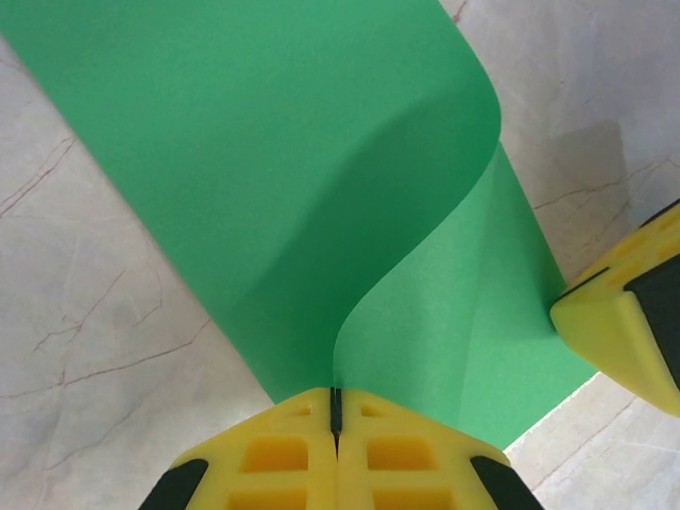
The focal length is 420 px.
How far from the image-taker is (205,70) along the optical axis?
9.9 cm

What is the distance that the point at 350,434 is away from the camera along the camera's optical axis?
0.230ft

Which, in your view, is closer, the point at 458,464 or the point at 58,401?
the point at 458,464

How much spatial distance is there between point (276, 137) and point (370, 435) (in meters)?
0.072

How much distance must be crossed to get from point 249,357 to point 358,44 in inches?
3.42

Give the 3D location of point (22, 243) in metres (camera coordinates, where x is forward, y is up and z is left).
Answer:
(0.093, 0.003, 0.070)

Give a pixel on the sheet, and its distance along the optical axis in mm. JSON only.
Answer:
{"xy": [319, 181], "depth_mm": 109}

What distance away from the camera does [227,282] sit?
0.348 feet

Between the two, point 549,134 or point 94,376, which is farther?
point 549,134

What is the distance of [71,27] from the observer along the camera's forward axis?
0.091 metres

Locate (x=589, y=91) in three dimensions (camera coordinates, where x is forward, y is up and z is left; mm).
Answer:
(129, 51, -80)

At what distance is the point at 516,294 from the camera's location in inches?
5.11

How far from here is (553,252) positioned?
0.132 m

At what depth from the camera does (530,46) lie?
122 millimetres

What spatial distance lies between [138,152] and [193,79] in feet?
0.071

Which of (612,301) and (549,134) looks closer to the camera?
(612,301)

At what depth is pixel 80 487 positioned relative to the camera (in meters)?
0.102

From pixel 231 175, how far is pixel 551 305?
107mm
